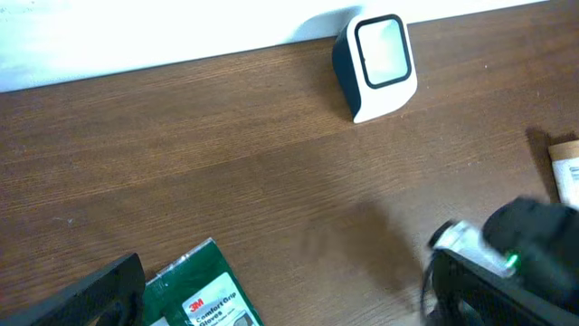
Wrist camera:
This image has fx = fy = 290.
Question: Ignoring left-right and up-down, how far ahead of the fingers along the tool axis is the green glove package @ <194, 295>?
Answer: Estimated 6.4 inches.

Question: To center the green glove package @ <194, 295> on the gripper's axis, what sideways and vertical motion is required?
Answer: The gripper should go 4.3 inches left and 8.3 inches down.

